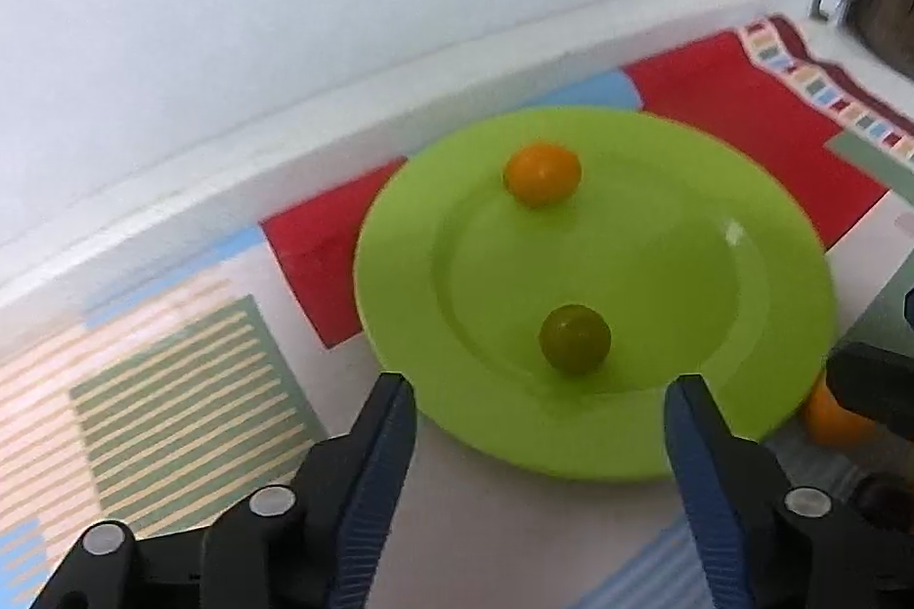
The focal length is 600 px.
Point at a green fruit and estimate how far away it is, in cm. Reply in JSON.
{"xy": [576, 337], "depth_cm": 22.3}
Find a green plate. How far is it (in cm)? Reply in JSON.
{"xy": [701, 266], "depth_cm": 28.3}
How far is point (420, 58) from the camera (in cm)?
30.6
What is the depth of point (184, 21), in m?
0.210
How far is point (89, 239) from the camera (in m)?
0.225
